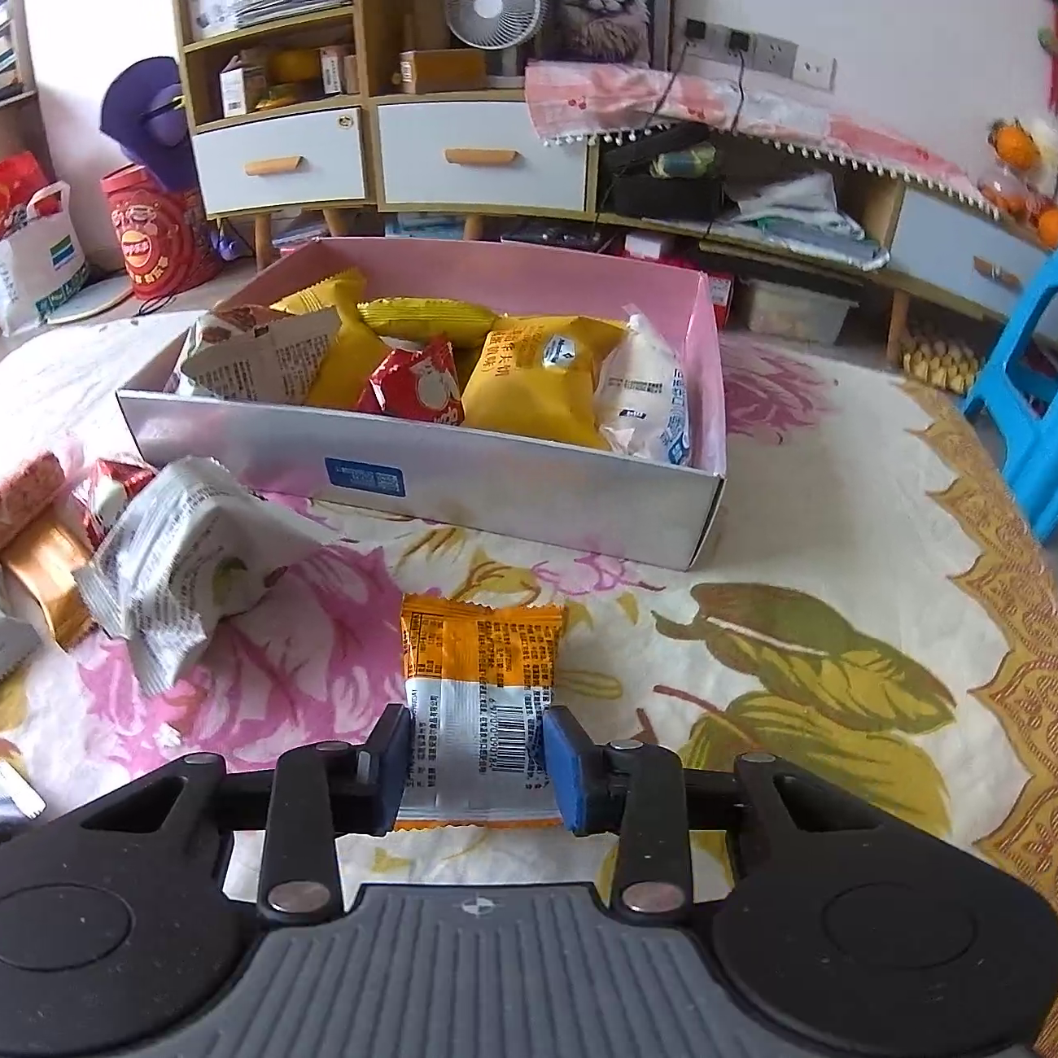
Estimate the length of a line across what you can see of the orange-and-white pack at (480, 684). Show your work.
Physical size ≈ 5.3 cm
Opposite edges: (476, 821), (483, 606)
Size in the image = sqrt((483 - 476)^2 + (821 - 606)^2) = 215 px
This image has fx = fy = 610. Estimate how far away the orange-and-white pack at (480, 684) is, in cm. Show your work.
Depth = focal length * physical size / size in the image = 610 * 5.3 / 215 = 15.0 cm
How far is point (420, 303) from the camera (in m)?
0.26
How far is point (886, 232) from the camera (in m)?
0.75
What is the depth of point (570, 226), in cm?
95.3
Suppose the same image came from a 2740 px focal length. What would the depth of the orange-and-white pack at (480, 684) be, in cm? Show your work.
Depth = focal length * physical size / size in the image = 2740 * 5.3 / 215 = 67.5 cm
